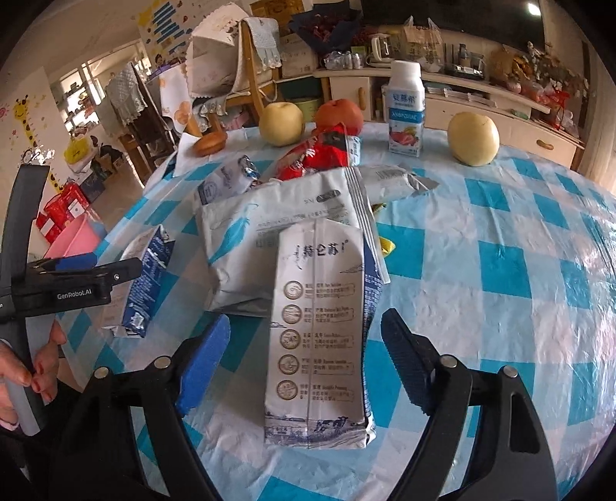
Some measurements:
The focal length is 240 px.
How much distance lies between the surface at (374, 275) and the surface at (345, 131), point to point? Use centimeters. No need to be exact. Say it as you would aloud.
twenty-two centimetres
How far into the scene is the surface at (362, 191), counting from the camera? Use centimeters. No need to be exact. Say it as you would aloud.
seventeen centimetres
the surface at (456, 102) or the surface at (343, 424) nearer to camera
the surface at (343, 424)
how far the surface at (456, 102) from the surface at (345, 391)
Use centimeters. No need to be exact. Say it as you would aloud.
one hundred forty centimetres
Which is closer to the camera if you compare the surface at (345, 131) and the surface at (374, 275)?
the surface at (374, 275)
